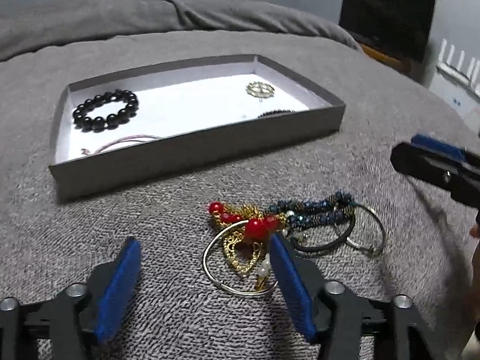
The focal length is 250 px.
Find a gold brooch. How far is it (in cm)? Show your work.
Location: (259, 89)
Endpoints: (246, 85), (274, 94)
Size in the image = √((274 - 246)² + (94 - 85)²) = 29 px
Physical size ≈ 4.0 cm
Distance = focal length · physical size / size in the image = 250 · 4.0 / 29 = 34.5 cm
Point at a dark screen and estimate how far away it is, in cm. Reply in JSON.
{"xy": [386, 15], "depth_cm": 100.4}
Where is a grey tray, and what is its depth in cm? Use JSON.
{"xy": [190, 156], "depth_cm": 19.5}
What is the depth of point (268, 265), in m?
0.13
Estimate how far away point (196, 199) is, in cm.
17.7
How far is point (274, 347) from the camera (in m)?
0.10
